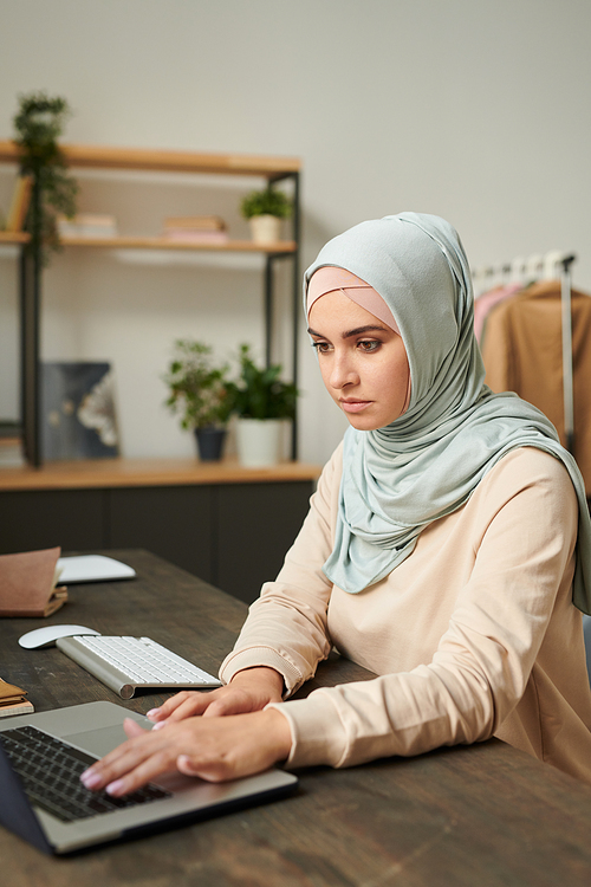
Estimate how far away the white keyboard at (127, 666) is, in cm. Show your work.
Edge pixels: (56, 642), (220, 685)
Real size ~ 24.1 cm
Size in pixels = sqrt((220 - 56)**2 + (685 - 642)**2) = 170 px
Focal length ~ 850 px
Depth = focal length * real size / size in pixels = 850 * 24.1 / 170 = 120.5 cm
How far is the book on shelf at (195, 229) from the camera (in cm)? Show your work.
Edge pixels: (164, 229), (226, 229)
Real size ~ 24.9 cm
Size in pixels = 226 - 164 = 62 px
Depth = focal length * real size / size in pixels = 850 * 24.9 / 62 = 341.4 cm
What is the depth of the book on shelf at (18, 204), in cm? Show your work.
Edge pixels: (26, 176), (12, 232)
Real size ~ 21.6 cm
Size in pixels = sqrt((26 - 12)**2 + (232 - 176)**2) = 58 px
Depth = focal length * real size / size in pixels = 850 * 21.6 / 58 = 316.6 cm
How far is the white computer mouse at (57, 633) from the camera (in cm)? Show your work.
Edge pixels: (18, 643), (90, 628)
Real size ~ 11.7 cm
Size in pixels = sqrt((90 - 18)**2 + (643 - 628)**2) = 74 px
Depth = focal length * real size / size in pixels = 850 * 11.7 / 74 = 134.4 cm
